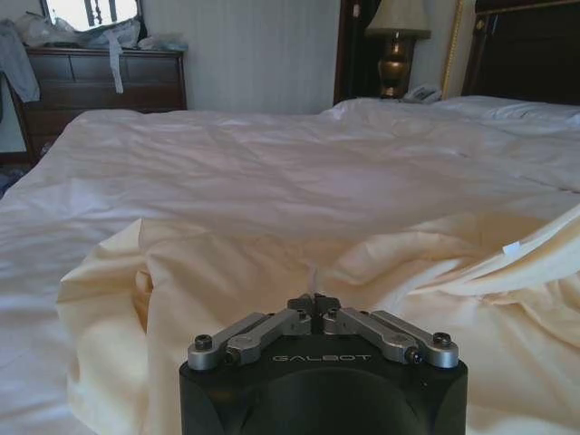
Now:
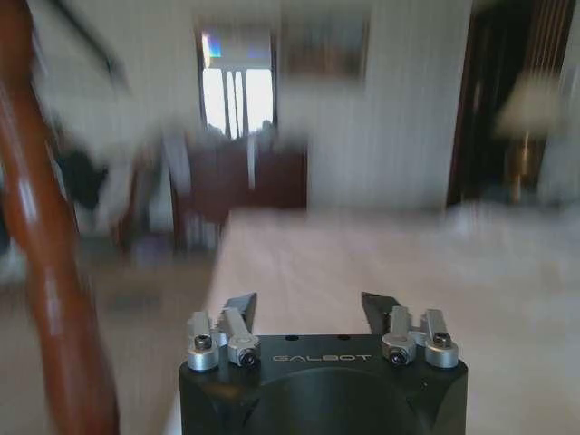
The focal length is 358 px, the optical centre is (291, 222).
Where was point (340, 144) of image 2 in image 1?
[221, 56]
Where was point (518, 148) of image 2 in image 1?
[390, 52]
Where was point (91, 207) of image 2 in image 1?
out of view
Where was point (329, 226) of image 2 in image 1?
[195, 112]
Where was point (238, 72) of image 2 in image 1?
out of view
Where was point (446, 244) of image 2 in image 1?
[315, 124]
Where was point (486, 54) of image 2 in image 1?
out of view
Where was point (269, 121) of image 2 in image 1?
[134, 16]
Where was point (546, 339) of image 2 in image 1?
[387, 168]
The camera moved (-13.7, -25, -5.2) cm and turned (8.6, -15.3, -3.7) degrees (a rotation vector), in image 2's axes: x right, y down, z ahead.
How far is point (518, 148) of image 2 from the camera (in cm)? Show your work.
Same point in image 1: (390, 52)
Lens distortion: small
Corrected for the turn = (390, 52) rotated by (-8.6, 15.3, 3.7) degrees = (504, 108)
Parallax in y = 108 - 148 = -40 px
Pixels from centre = 108 - 222 = -114 px
Depth = (focal length × move down - pixels from centre × move ahead) / parallax = (358 × (-25) - (-114) × (-5.2)) / (-40) = (-8950 - 592.8) / (-40) = -9542.8 / (-40) = 238.6 cm
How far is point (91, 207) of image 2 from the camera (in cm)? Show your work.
Same point in image 1: out of view, so can't triangulate
Depth ≈ 274.8 cm
